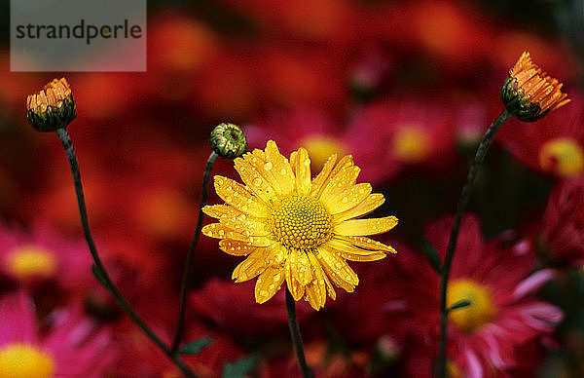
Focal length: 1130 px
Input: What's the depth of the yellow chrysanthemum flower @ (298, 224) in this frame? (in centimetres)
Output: about 28.5 cm
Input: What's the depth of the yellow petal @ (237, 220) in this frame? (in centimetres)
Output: about 27.6 cm
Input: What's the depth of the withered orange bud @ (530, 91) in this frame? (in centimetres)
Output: about 27.9 cm
